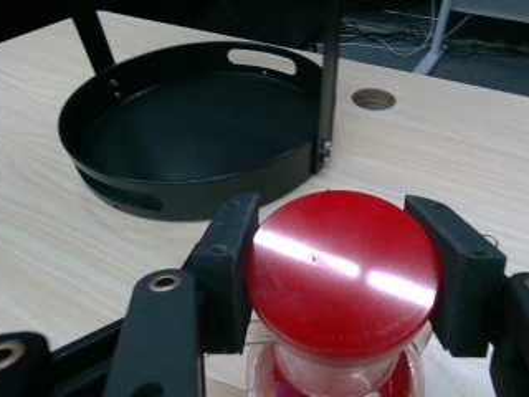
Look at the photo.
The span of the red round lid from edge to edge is 4.1 cm.
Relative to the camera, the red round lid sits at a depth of 7.8 cm.
